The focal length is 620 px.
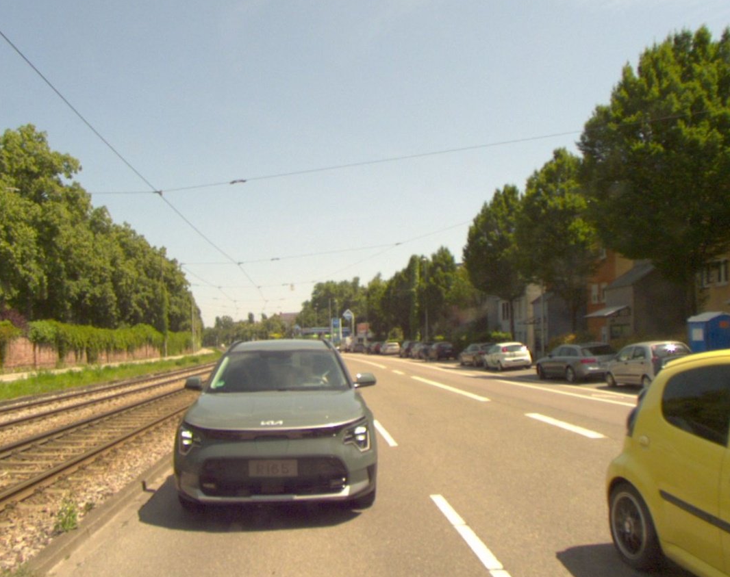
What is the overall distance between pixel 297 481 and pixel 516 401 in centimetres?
1217

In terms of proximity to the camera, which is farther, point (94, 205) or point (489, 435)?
point (94, 205)

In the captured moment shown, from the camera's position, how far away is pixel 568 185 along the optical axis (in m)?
37.0

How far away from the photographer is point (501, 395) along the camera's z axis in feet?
58.7

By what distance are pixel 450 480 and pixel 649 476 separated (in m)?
3.63

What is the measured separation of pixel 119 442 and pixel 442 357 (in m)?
41.2

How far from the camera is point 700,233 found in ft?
81.0

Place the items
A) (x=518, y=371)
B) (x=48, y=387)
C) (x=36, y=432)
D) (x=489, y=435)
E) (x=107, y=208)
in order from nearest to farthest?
(x=489, y=435) < (x=36, y=432) < (x=48, y=387) < (x=518, y=371) < (x=107, y=208)

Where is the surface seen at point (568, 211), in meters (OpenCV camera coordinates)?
(10.92, -4.06, 36.17)

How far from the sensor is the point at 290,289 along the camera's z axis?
45.6 meters

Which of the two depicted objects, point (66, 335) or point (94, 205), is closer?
point (66, 335)

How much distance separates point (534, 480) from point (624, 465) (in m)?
3.25

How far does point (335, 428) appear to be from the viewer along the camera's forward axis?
17.1 ft

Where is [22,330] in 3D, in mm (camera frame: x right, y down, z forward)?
(-18448, 2274, 31656)

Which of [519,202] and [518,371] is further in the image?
[519,202]

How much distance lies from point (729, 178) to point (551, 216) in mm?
12767

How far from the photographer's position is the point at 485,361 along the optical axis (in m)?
37.0

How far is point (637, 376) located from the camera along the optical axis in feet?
14.4

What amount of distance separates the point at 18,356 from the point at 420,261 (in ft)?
174

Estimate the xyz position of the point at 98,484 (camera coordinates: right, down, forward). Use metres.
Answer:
(-3.29, 2.42, 7.17)

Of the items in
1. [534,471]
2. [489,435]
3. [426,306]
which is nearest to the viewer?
[534,471]

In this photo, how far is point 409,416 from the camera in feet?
43.4

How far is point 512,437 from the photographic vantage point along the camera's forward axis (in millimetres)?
10310
